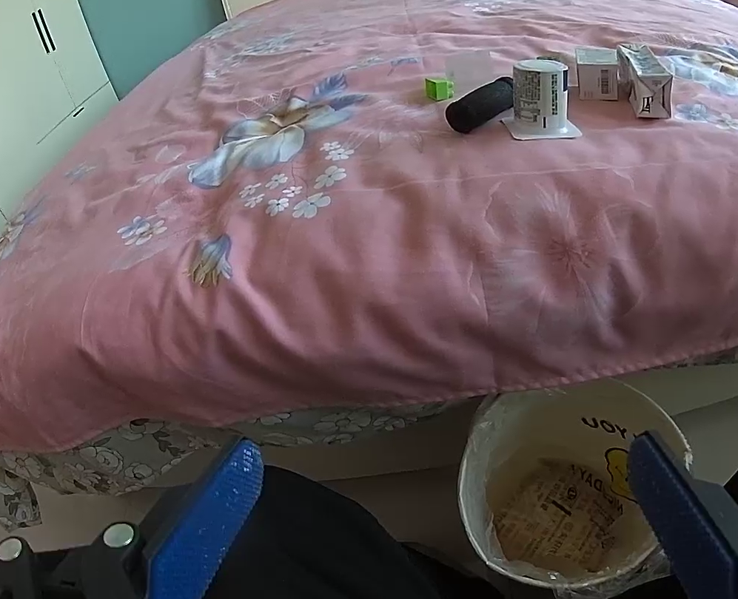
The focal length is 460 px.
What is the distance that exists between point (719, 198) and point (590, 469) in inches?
17.99

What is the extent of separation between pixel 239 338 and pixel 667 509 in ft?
1.038

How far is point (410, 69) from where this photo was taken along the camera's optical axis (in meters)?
0.554

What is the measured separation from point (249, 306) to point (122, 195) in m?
0.349

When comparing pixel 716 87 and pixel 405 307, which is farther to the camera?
pixel 716 87

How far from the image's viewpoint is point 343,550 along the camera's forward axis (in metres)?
0.293

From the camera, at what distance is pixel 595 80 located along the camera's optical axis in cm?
39.0

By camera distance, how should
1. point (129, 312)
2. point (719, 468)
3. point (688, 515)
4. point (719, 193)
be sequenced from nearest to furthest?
point (688, 515) → point (719, 193) → point (129, 312) → point (719, 468)

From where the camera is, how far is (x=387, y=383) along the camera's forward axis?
35.9 cm

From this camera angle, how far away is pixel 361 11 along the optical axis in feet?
3.505

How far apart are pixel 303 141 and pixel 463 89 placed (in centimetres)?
19.6

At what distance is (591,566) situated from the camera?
51.9cm

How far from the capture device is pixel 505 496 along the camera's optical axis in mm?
614

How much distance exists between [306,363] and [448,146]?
0.220 metres

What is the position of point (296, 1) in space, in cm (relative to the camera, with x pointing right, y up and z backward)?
(-36.0, 125.0, -161.1)

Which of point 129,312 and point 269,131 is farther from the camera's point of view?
point 269,131

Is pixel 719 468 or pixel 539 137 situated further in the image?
pixel 719 468

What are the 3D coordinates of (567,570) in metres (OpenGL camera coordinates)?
(0.274, -0.399, -0.529)

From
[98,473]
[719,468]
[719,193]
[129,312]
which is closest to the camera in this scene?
[719,193]

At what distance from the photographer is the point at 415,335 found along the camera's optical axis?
0.330 meters

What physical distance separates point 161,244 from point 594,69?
1.531 feet

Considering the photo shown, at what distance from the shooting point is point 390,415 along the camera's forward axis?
0.467 m

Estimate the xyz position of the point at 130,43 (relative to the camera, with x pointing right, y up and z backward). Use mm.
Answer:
(-1460, 1469, -2077)
